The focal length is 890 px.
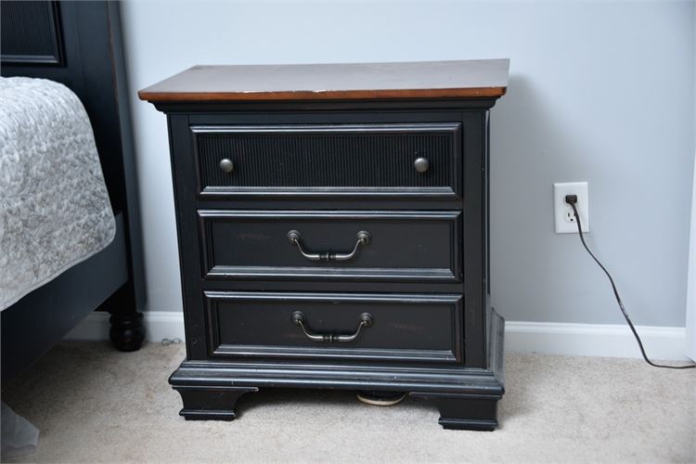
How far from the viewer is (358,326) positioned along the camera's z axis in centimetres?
154

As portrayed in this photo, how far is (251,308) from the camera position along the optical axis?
157 centimetres

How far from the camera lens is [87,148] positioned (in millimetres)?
1707

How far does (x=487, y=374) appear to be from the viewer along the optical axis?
1.52 meters

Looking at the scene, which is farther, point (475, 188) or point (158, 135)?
point (158, 135)

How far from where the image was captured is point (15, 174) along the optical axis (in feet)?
4.70

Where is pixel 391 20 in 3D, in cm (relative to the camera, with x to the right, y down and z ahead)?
(8, -41, 174)

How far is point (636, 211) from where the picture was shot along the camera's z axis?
1.76 meters

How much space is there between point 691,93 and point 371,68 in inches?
23.9

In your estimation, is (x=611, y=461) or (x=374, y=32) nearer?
(x=611, y=461)

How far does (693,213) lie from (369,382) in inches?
26.6

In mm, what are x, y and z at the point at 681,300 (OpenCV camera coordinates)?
(670, 137, 1789)

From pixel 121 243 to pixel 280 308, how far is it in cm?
47

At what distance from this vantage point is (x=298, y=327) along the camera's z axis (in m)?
1.56

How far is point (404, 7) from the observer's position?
1.73 meters

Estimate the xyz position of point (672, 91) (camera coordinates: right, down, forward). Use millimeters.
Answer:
(613, -266, 1684)

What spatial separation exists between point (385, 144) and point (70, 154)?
60 cm

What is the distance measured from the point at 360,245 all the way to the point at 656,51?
27.0 inches

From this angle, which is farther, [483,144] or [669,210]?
[669,210]

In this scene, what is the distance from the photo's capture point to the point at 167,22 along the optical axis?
1.80 meters

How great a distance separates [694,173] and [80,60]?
3.97ft
